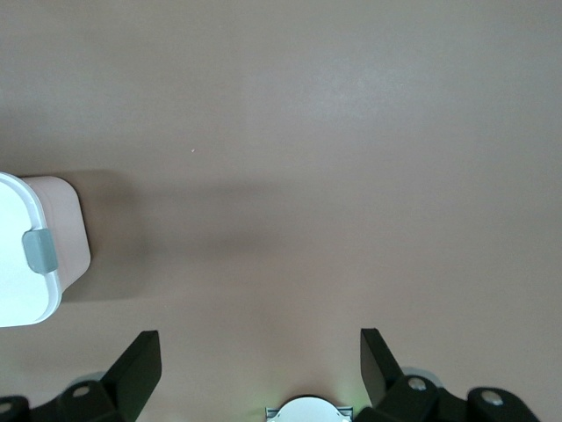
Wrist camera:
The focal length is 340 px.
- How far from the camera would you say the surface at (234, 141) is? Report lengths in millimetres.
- about 593 millimetres
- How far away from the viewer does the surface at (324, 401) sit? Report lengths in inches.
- about 27.8 inches
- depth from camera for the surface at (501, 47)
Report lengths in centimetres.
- about 54.4 centimetres
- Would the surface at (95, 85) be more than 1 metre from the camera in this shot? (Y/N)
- N
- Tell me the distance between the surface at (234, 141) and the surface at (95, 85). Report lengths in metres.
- about 0.255 metres
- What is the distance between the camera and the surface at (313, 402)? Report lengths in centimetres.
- about 69.9 centimetres
